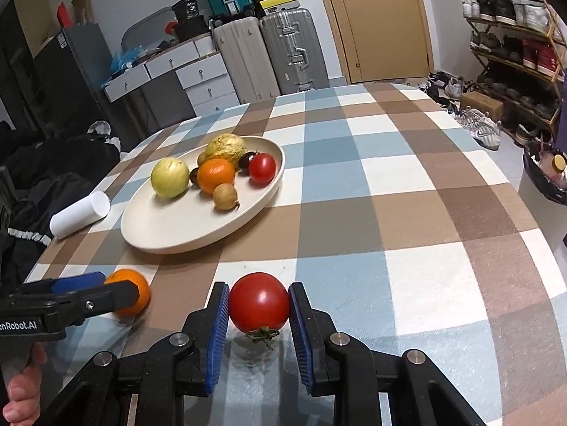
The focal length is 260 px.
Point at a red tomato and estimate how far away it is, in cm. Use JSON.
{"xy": [259, 302], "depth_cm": 11.1}
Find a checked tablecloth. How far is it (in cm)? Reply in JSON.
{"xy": [391, 199], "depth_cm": 20.2}
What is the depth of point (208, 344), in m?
0.080
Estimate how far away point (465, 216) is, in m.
0.161
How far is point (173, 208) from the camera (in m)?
0.293
